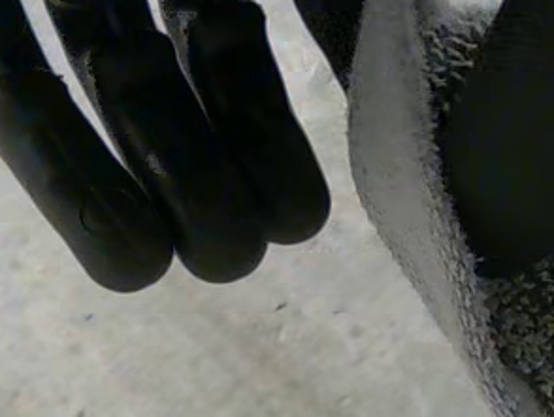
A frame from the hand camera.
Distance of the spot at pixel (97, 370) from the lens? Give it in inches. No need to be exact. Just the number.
26

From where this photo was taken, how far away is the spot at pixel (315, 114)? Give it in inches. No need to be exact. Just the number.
33

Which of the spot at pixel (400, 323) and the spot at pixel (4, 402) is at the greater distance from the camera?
spot at pixel (400, 323)

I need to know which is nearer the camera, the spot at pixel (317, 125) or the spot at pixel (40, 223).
spot at pixel (40, 223)

